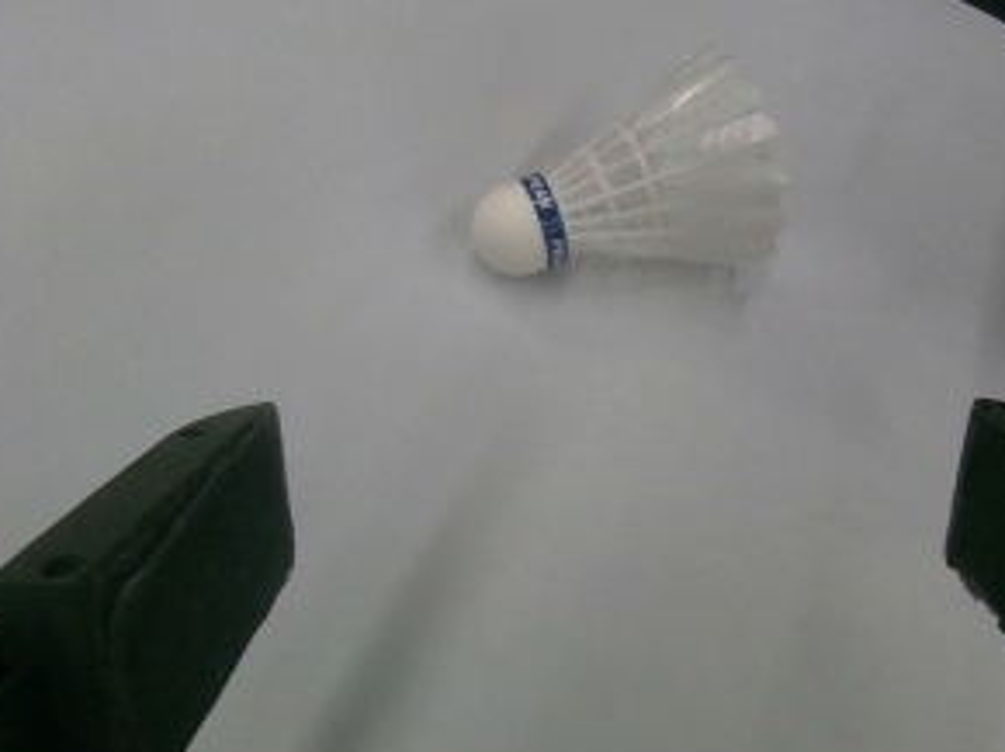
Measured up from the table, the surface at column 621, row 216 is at 1.0 in.
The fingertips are 2.8 in off the table.
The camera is 6.7 in above the table.
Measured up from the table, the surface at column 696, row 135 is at 1.8 in.
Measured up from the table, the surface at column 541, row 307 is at 0.0 in.
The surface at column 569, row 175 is 1.1 in above the table.
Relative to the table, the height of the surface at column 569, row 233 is 0.8 in.
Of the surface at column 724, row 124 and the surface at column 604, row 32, the surface at column 604, row 32 is lower.
